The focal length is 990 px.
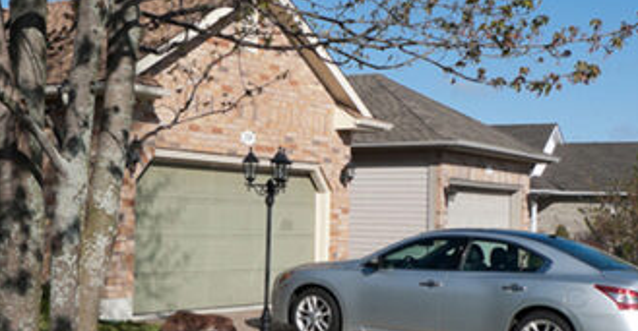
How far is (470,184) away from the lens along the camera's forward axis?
69.9 feet

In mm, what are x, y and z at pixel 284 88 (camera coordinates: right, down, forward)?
(-577, -1240, 15927)

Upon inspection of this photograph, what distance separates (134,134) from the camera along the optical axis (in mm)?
12582

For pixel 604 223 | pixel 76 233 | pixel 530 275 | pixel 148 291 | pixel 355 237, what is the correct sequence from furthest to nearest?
1. pixel 355 237
2. pixel 604 223
3. pixel 148 291
4. pixel 530 275
5. pixel 76 233

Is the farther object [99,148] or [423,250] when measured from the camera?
[423,250]

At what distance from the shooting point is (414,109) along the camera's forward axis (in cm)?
2243

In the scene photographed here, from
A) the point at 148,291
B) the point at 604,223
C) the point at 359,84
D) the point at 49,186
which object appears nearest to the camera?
the point at 49,186

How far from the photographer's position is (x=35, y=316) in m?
4.56

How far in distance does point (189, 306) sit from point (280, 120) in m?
3.41

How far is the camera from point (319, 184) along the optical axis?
1708cm

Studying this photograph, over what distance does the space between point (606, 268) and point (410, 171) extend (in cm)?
1000

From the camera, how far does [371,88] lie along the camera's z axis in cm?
2443

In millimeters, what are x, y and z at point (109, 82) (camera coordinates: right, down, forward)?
(-1050, -421, 4879)

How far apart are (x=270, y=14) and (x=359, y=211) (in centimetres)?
1626

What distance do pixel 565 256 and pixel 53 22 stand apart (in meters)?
8.69

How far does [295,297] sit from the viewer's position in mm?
12332

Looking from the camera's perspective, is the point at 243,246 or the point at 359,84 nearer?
the point at 243,246

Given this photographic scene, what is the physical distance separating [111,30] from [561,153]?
3908 cm

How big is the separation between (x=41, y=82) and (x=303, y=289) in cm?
786

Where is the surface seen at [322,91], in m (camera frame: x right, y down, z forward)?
(0.04, -1.25, 17.06)

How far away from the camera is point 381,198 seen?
2101 cm

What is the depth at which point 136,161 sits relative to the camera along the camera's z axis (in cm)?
1261

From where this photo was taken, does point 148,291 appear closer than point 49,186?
No
